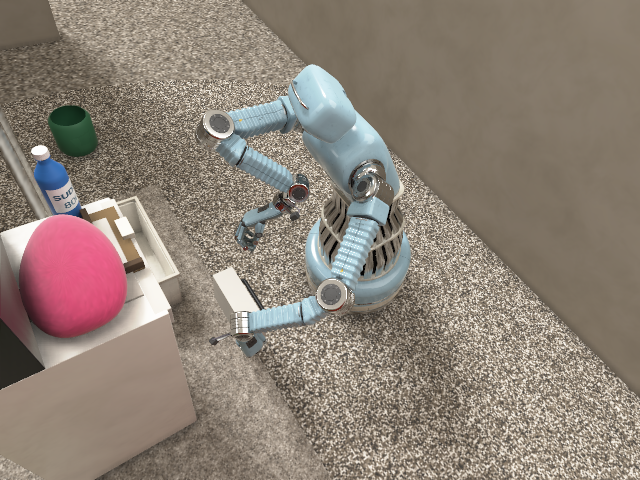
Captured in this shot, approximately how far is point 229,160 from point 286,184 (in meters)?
0.175

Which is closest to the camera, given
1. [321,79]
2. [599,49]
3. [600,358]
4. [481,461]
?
[321,79]

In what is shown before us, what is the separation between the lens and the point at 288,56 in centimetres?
328.0

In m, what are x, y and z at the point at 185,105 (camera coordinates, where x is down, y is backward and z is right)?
(-0.827, -2.797, -0.827)

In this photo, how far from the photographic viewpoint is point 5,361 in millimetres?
840

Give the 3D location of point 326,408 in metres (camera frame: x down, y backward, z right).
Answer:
(0.667, -1.802, 0.026)

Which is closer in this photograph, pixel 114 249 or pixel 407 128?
pixel 114 249

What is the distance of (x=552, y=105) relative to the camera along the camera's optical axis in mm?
1845

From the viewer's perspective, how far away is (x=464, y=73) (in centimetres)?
214.3

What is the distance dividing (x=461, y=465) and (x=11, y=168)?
71.59 inches

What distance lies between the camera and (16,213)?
2.155 meters

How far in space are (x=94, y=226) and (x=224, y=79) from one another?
2.220 metres

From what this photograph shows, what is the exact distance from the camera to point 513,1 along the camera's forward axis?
1.818 m

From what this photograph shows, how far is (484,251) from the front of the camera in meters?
2.412

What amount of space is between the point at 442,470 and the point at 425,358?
445 millimetres

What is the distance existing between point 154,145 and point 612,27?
218.1 cm

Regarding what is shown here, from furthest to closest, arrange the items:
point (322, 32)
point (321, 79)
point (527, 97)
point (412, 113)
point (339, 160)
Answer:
point (322, 32)
point (412, 113)
point (527, 97)
point (339, 160)
point (321, 79)

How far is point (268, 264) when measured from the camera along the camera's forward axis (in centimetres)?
217.6

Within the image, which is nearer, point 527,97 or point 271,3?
point 527,97

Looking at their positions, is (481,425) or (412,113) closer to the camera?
(481,425)

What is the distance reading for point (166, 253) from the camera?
1.862 meters

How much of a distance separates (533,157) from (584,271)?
21.69 inches

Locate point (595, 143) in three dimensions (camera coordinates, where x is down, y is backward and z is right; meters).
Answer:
(-0.373, -1.759, 1.065)
